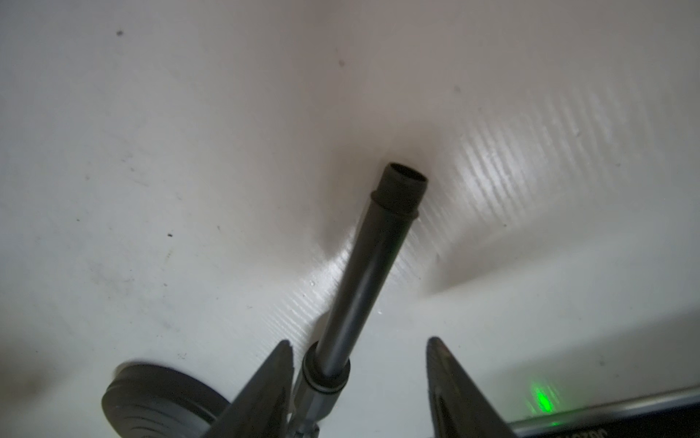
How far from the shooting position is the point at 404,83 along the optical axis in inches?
3.10

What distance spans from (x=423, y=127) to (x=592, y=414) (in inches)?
6.63

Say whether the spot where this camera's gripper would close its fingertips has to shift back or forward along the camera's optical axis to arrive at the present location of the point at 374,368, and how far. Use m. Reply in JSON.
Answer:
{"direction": "forward", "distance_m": 0.043}

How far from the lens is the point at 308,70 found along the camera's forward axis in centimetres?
8.1

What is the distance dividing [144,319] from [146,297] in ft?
0.07

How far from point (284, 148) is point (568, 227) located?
0.11 meters

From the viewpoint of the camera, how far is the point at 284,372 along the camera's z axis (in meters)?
0.09

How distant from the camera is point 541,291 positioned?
0.10 metres

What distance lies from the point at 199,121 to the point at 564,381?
0.20m

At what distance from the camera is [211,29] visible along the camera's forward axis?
80 millimetres

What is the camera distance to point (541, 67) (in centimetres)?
7.2

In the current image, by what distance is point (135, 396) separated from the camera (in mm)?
178

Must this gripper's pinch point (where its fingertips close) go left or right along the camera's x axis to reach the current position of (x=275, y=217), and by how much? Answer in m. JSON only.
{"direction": "left", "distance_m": 0.035}

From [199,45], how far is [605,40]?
0.12 metres

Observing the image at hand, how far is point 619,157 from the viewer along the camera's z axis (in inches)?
3.09

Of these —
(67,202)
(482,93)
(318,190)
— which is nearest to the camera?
(482,93)

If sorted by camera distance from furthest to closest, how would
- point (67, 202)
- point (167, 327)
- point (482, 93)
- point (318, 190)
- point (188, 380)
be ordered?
point (188, 380) > point (167, 327) > point (67, 202) > point (318, 190) > point (482, 93)

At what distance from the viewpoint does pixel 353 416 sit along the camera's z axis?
0.16 meters

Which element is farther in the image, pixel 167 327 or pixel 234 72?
pixel 167 327

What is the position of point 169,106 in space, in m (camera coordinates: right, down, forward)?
(-0.071, -0.038, 0.093)

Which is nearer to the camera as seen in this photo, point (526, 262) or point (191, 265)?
point (526, 262)

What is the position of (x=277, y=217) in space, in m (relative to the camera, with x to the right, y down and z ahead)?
(-0.034, 0.001, 0.106)

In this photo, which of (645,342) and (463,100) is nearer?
(463,100)

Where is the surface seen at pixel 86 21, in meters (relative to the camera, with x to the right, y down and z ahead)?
(-0.093, -0.062, 0.085)

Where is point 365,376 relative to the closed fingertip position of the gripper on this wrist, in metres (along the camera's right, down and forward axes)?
(0.005, 0.037, 0.047)

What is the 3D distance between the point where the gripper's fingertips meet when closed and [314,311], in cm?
3.8

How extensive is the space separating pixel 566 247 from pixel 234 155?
13.3cm
